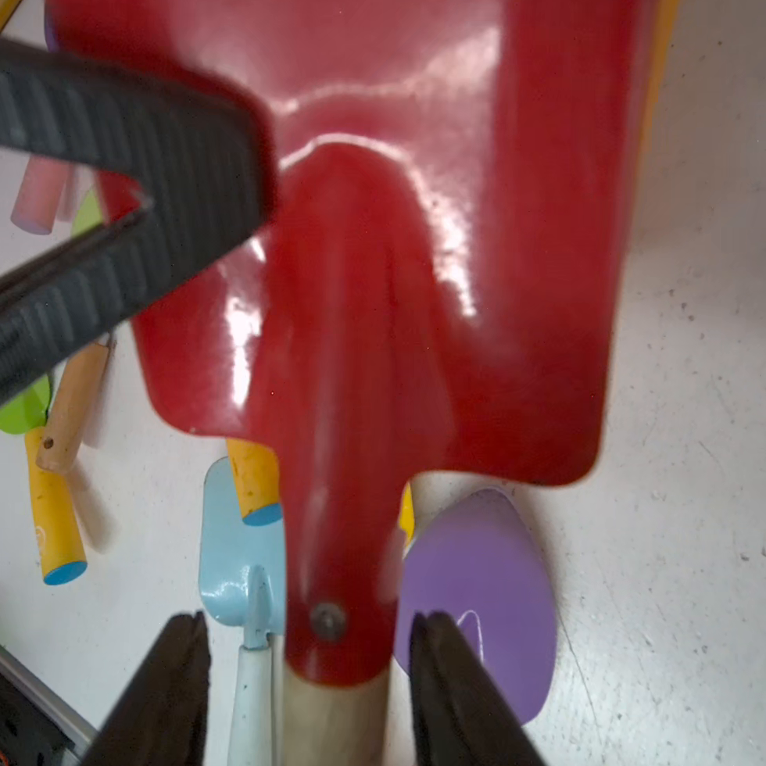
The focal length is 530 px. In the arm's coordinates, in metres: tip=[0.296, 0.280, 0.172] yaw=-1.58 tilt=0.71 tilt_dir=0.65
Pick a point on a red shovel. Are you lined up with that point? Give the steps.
Red shovel: pixel (426, 22)
Spot straight below the gripper: (325, 645)
Gap right in the picture ≈ 0.028 m
Gap up in the picture ≈ 0.086 m
Picture right, in the arm's axes = (cos(yaw), sin(yaw)) = (cos(-1.58), sin(-1.58)) = (-0.009, -1.000)
Picture up, in the arm's axes = (-sin(yaw), cos(yaw)) = (1.000, -0.009)
Move = gap right * picture right + gap up * picture up = 0.028 * (-0.009, -1.000) + 0.086 * (1.000, -0.009) = (0.086, -0.029) m
Target = tip + move = (0.296, 0.280) + (0.086, -0.029) = (0.382, 0.251) m
Distance to move = sqrt(0.086^2 + (-0.029)^2) = 0.091 m
Lined up (within 0.02 m)? 0.091 >= 0.02, so no
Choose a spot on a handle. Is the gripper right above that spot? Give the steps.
Handle: pixel (248, 761)
Spot straight below the gripper: (325, 645)
Gap right in the picture ≈ -0.120 m
Gap up in the picture ≈ -0.135 m
Picture right, in the arm's axes = (cos(yaw), sin(yaw)) = (cos(-1.58), sin(-1.58)) = (-0.009, -1.000)
Picture up, in the arm's axes = (-sin(yaw), cos(yaw)) = (1.000, -0.009)
Move = gap right * picture right + gap up * picture up = -0.120 * (-0.009, -1.000) + (-0.135) * (1.000, -0.009) = (-0.134, 0.121) m
Target = tip + move = (0.296, 0.280) + (-0.134, 0.121) = (0.162, 0.401) m
Distance to move = sqrt((-0.134)^2 + 0.121^2) = 0.181 m
Lined up (within 0.02 m)? 0.181 >= 0.02, so no
